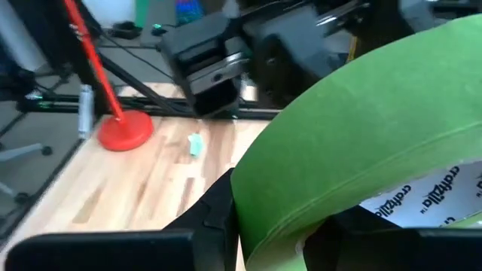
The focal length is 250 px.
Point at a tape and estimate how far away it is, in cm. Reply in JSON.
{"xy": [382, 126], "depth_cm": 5.1}
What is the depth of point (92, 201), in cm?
54.4
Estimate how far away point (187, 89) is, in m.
0.12
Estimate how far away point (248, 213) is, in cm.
7.2
